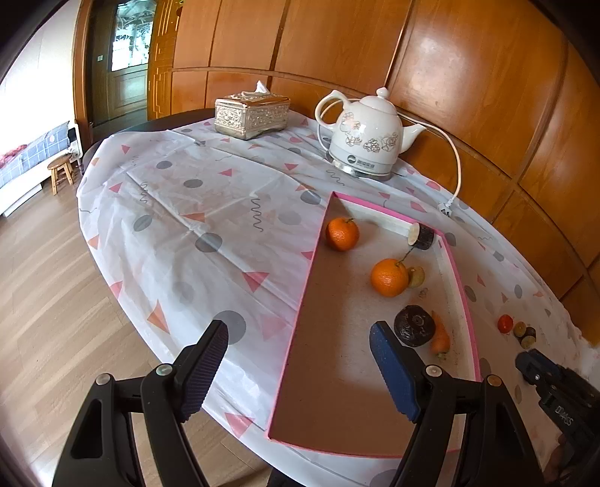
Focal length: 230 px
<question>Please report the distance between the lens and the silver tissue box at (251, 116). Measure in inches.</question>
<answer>17.2 in, roughly.</answer>
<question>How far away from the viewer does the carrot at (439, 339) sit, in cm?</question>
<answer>I'd say 18.9 cm.</answer>
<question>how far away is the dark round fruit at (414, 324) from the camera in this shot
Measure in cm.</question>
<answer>It's 18.6 cm away.</answer>
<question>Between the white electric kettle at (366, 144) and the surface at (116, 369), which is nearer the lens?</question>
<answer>The white electric kettle at (366, 144) is closest.</answer>
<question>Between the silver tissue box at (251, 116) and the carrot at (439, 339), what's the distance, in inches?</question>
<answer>They're about 21.0 in apart.</answer>
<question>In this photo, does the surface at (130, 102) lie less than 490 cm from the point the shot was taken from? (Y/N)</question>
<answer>Y</answer>
